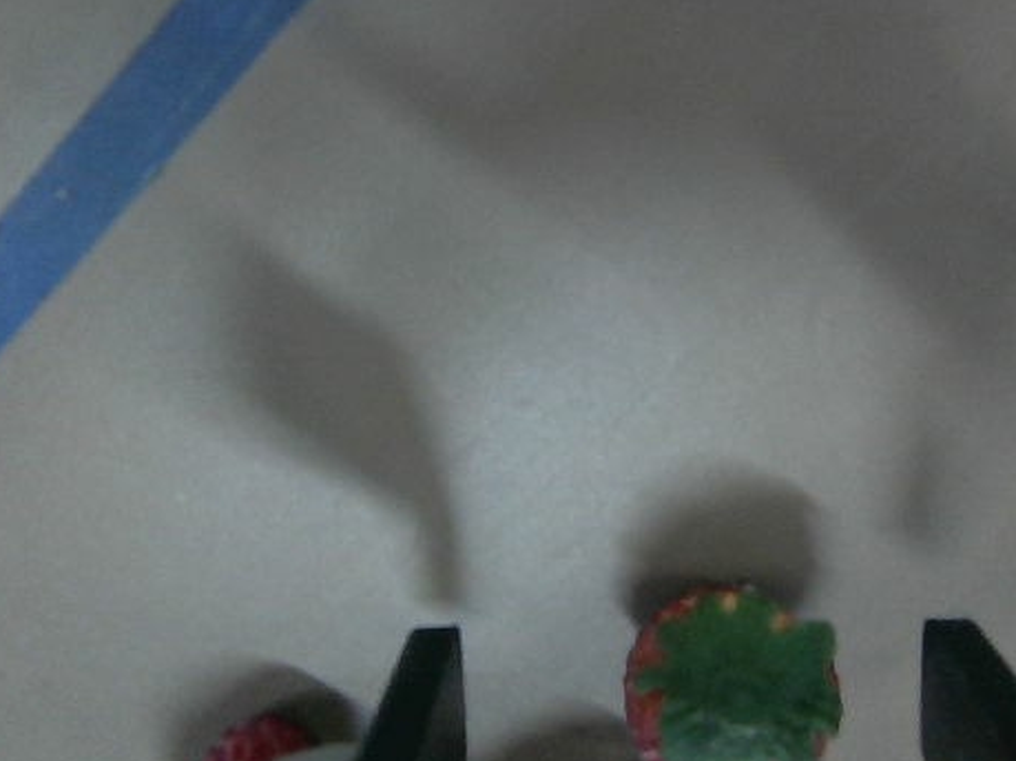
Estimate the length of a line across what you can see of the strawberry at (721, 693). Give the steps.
True span ≈ 3.0 cm
Edge pixels: (631, 651), (827, 744)
Span in the image = √((827 - 631)² + (744 - 651)²) = 217 px
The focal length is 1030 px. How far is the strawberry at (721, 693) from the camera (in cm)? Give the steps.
Distance from the camera = focal length · true span / span in the image = 1030 · 3.0 / 217 = 14.2 cm
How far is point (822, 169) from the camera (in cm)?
13.0
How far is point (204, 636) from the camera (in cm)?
15.2
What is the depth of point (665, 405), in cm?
14.3
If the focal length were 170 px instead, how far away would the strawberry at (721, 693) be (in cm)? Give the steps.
Distance from the camera = focal length · true span / span in the image = 170 · 3.0 / 217 = 2.4 cm
